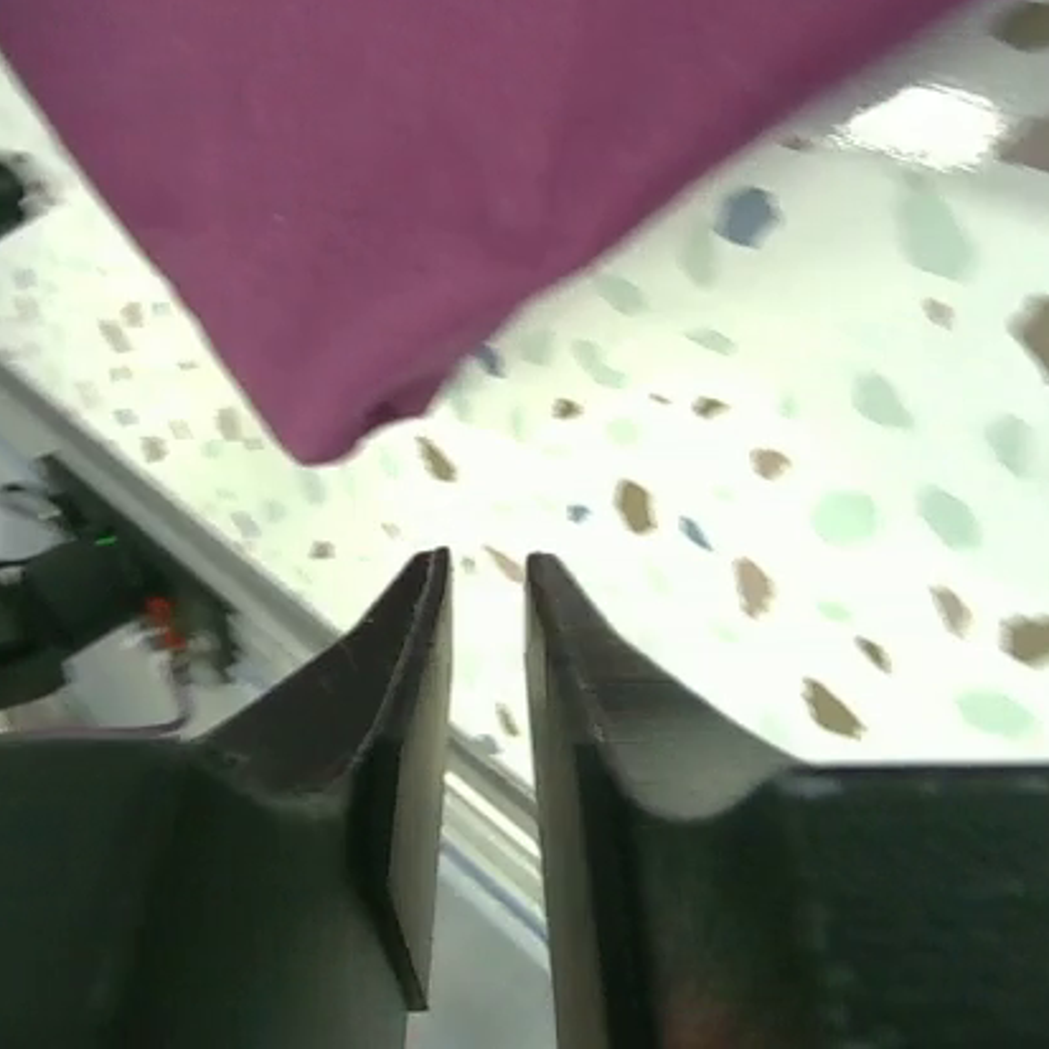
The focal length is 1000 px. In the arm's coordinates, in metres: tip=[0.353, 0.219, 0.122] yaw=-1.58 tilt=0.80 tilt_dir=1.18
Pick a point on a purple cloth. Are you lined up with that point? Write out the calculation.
Purple cloth: at (377, 77)
Spot straight below the gripper: (850, 322)
Offset right in the picture ≈ -0.089 m
Offset up in the picture ≈ 0.046 m
Picture right, in the arm's axes = (cos(yaw), sin(yaw)) = (cos(-1.58), sin(-1.58)) = (-0.009, -1.000)
Picture up, in the arm's axes = (-sin(yaw), cos(yaw)) = (1.000, -0.009)
Move = offset right · picture right + offset up · picture up = -0.089 · (-0.009, -1.000) + 0.046 · (1.000, -0.009) = (0.047, 0.089) m
New position = tip + move = (0.353, 0.219) + (0.047, 0.089) = (0.400, 0.308) m
Length of the move = √(0.047² + 0.089²) = 0.101 m
Lined up (within 0.02 m)? 0.101 ≥ 0.02, so no
